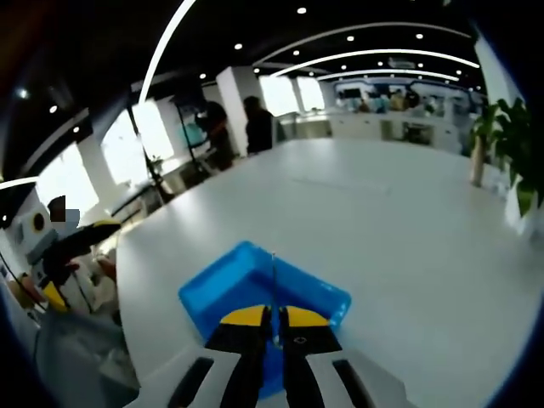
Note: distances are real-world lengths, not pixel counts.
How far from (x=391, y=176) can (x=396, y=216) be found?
0.650ft

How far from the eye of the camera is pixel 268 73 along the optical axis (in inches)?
152.58

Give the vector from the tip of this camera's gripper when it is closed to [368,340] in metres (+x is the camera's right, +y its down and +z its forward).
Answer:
(0.097, 0.070, 0.015)

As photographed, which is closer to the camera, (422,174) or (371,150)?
(422,174)

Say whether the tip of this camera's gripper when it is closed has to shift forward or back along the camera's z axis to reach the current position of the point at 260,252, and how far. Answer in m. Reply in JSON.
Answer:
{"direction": "forward", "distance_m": 0.102}

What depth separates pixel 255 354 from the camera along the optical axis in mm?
53

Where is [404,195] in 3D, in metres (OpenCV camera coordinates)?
(0.299, -0.050, 0.335)

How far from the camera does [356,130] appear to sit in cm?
209.1

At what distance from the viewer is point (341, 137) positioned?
2.323 m

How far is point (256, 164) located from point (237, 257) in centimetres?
64.6

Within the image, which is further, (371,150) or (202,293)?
(371,150)

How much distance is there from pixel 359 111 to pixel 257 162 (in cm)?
507.2

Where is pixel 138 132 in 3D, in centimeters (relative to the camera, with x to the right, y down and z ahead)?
(-70.1, -44.1, 65.2)

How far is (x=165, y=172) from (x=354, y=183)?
2.132 meters

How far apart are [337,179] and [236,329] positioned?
47.7 centimetres

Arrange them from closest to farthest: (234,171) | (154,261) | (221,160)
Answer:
(154,261) → (234,171) → (221,160)

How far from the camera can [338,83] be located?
4.577 meters

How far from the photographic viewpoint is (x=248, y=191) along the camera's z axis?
21.74 inches

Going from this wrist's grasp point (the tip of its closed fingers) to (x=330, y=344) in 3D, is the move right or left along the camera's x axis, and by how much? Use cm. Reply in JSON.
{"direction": "right", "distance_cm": 1.9}

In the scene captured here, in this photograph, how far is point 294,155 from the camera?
2.627 ft

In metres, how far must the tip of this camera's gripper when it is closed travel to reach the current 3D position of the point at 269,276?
0.120

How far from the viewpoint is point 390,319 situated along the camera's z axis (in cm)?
15.0

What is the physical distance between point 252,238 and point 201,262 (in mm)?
111

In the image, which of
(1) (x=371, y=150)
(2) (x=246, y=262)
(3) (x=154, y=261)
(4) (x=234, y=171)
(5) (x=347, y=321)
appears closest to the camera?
(5) (x=347, y=321)

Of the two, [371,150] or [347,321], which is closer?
[347,321]

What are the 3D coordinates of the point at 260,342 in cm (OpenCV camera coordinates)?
(-0.6, 5.3, 6.3)

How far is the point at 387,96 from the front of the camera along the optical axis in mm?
3384
